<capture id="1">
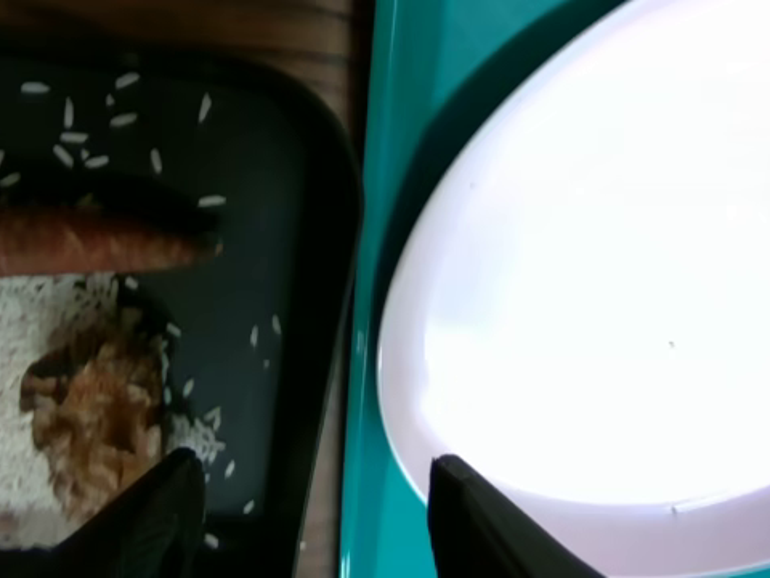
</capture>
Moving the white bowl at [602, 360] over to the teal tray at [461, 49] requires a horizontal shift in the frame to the left.
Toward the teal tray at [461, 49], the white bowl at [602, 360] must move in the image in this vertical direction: up.
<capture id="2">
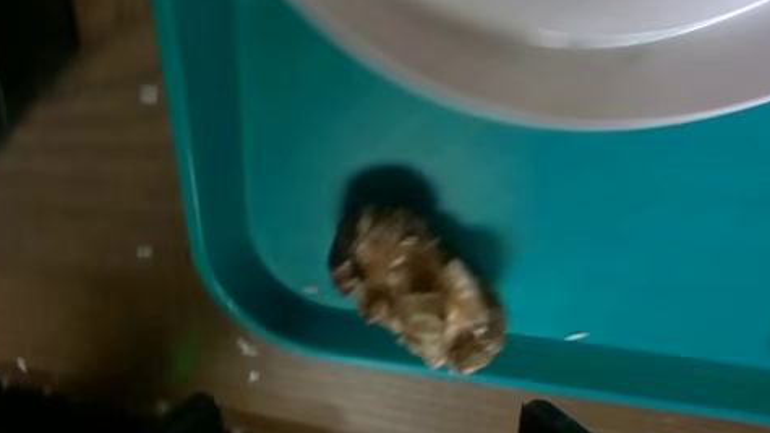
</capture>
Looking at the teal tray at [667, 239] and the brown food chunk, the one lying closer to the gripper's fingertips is the brown food chunk.
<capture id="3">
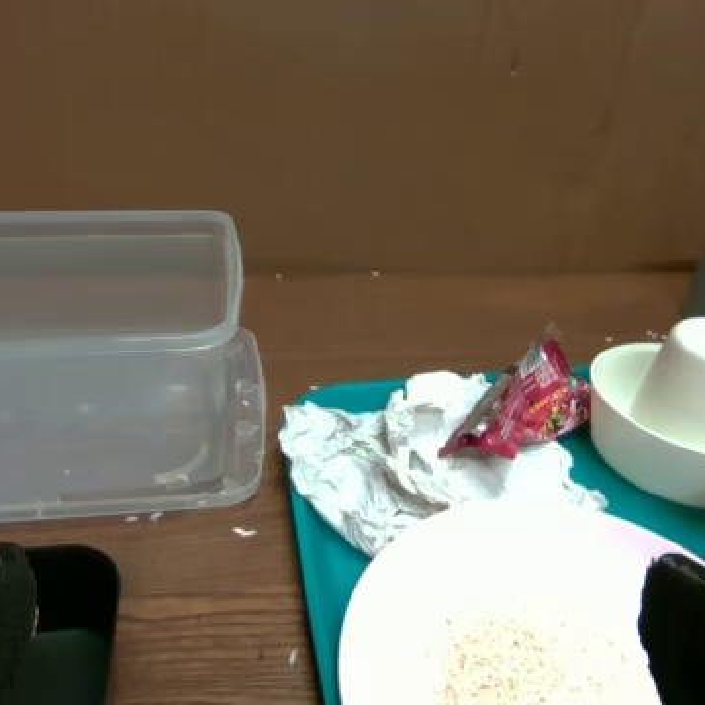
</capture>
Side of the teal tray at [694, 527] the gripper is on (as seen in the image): left
